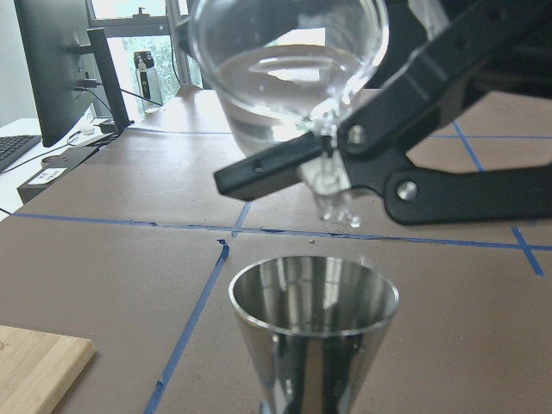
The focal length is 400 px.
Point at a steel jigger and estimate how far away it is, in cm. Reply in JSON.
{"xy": [313, 341], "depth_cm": 15.4}
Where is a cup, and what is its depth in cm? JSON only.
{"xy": [284, 78], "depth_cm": 15.0}
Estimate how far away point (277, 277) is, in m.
0.193
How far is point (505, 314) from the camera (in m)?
0.436
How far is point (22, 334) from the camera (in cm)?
42.5
